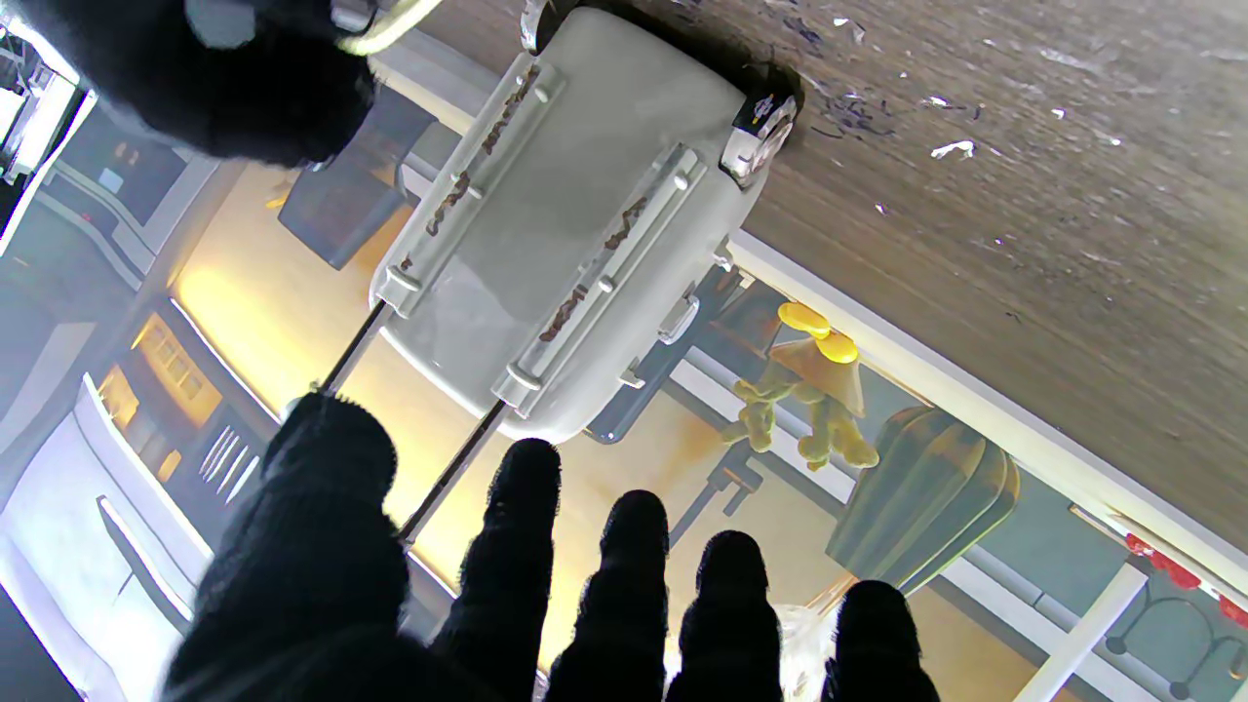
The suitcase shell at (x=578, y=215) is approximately 8.1 inches in width.
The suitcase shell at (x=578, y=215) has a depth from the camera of 13.9 inches.
